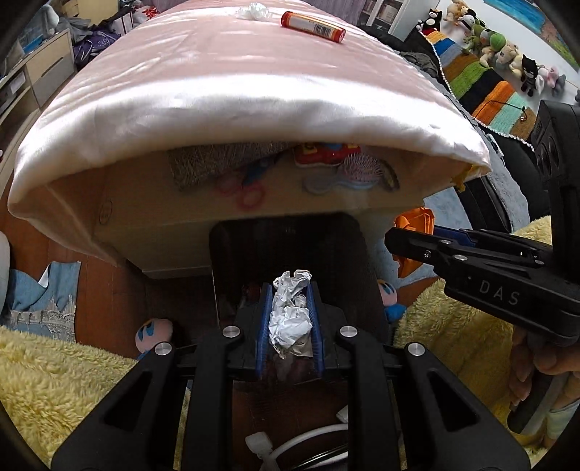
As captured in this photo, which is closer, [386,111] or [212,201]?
[386,111]

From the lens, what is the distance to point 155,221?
22.9 centimetres

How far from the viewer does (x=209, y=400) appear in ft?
0.139

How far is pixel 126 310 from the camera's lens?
14.40 inches

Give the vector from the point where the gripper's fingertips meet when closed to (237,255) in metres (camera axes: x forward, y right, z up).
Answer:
(0.109, -0.058, 0.011)

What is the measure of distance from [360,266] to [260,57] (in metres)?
0.255

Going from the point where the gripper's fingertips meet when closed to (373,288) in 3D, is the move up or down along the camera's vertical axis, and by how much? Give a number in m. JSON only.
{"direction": "down", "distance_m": 0.034}

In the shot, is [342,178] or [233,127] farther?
[342,178]

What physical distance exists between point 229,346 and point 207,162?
8.26 inches

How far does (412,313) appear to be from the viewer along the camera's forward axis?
1.072 ft

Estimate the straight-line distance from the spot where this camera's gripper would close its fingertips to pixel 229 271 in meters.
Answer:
0.117

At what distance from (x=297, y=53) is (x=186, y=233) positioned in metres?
0.247

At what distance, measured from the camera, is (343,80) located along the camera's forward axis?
151mm

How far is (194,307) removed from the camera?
0.415m

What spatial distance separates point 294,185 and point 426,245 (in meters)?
0.202

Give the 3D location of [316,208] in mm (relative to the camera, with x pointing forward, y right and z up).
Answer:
(283, 33, 32)

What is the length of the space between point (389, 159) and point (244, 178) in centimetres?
26.1

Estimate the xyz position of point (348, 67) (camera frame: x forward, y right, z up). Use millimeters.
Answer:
(178, 59, 170)

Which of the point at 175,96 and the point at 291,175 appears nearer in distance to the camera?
the point at 175,96

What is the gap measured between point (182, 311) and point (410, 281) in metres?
0.569

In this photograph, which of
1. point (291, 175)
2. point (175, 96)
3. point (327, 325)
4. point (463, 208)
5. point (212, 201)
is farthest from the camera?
point (463, 208)

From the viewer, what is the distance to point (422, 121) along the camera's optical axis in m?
0.162

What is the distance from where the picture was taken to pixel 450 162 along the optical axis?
245 mm

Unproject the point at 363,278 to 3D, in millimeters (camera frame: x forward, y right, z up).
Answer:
(262, 89, -56)

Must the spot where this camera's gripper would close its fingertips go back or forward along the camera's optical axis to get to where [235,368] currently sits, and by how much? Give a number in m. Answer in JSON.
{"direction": "back", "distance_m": 0.070}

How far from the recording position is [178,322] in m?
0.392

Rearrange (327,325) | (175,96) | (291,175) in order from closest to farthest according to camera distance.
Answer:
(327,325), (175,96), (291,175)
